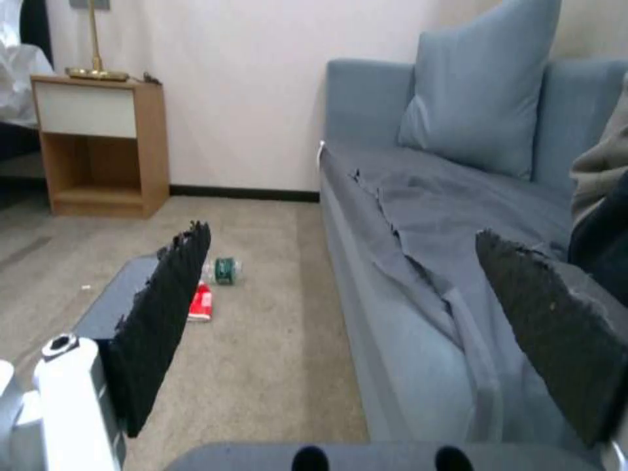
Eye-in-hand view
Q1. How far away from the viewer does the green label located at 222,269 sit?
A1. roughly 1.036 m

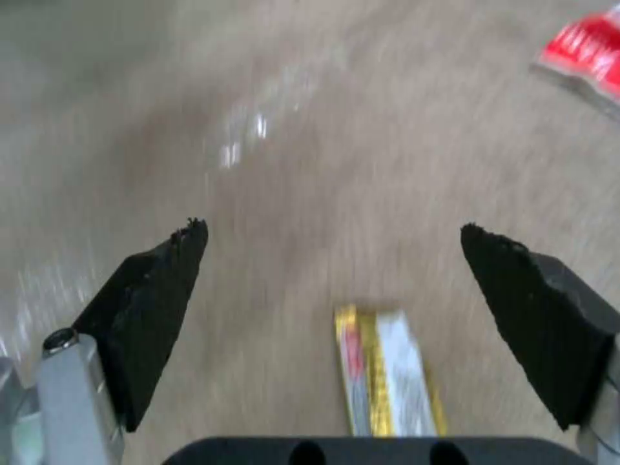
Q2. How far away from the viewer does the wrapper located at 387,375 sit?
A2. roughly 0.230 m

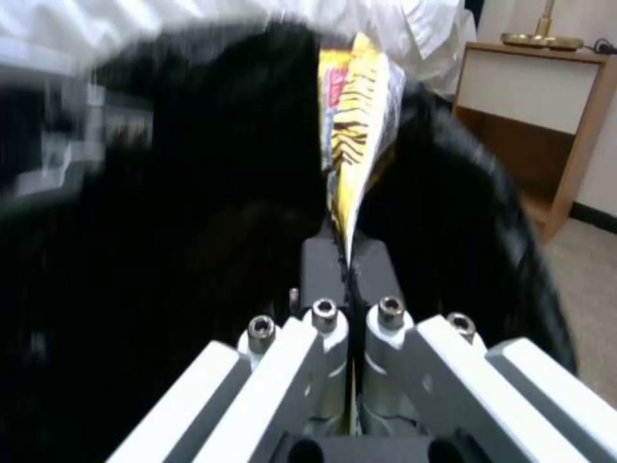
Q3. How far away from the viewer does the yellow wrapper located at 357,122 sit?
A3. roughly 0.134 m

